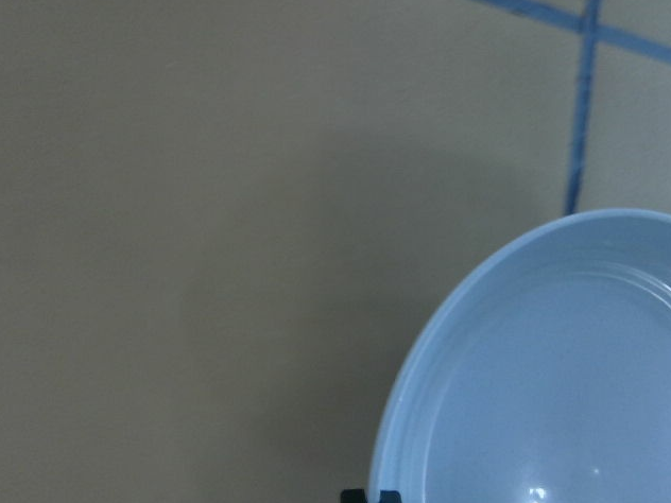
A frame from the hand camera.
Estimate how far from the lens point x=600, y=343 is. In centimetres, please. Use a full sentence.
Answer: In camera coordinates, point x=600, y=343 has a depth of 20.0 cm.
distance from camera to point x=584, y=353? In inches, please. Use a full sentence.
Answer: In camera coordinates, point x=584, y=353 has a depth of 7.8 in.
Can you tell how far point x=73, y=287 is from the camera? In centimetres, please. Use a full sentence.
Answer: The estimated depth of point x=73, y=287 from the camera is 20.0 cm.
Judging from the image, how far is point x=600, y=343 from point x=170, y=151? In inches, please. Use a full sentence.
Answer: A string stretched from point x=600, y=343 to point x=170, y=151 would measure 7.7 in.
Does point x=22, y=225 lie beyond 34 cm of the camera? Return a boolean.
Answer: false
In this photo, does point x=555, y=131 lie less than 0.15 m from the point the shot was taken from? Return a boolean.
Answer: false
